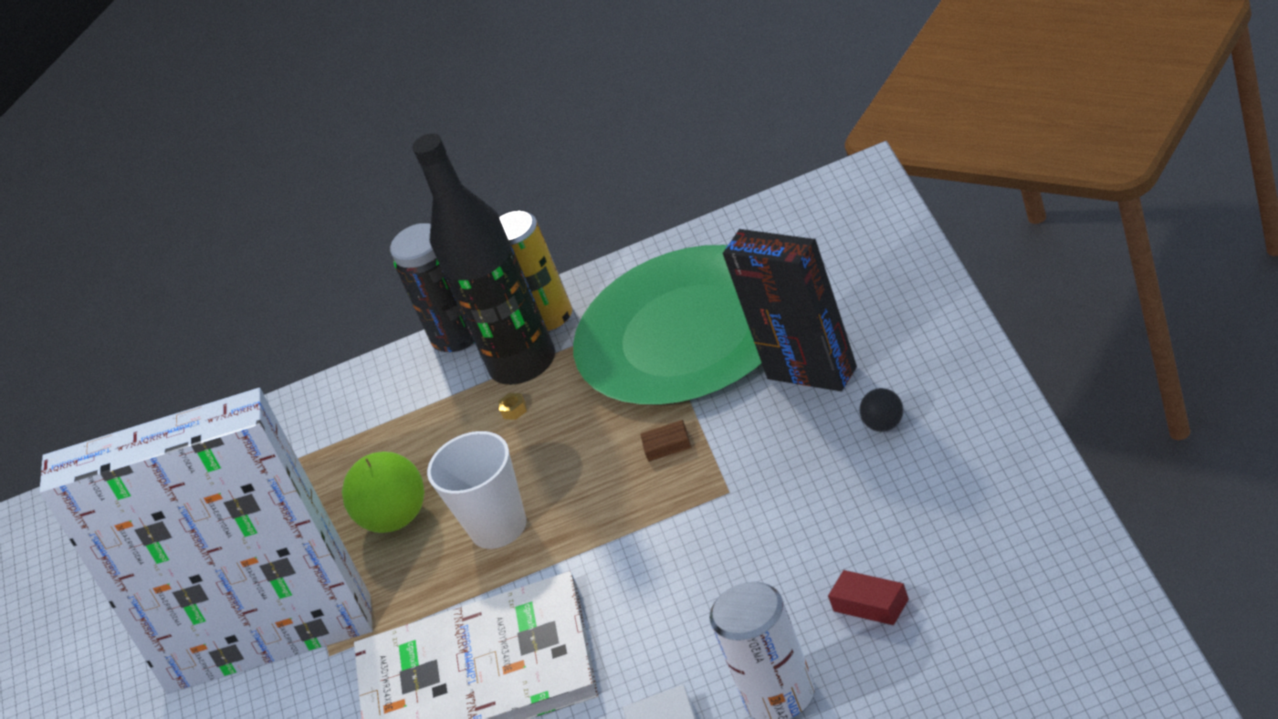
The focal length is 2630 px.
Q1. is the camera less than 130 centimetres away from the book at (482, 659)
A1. No.

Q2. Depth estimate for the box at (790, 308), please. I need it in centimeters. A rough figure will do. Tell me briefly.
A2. Depth: 257 centimetres.

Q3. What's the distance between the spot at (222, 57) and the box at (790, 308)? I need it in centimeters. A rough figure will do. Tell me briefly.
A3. About 270 centimetres, straight-line.

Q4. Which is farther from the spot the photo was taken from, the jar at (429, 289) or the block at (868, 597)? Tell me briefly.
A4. Probably the jar.

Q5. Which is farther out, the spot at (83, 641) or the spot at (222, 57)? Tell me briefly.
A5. The spot at (222, 57), I'd say.

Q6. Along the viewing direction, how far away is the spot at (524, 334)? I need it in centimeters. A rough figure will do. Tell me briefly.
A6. Looks like 274 centimetres.

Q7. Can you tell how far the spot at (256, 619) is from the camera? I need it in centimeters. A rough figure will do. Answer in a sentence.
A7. It's roughly 254 centimetres from the lens.

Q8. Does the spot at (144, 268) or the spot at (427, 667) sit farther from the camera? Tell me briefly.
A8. Farther: the spot at (144, 268)

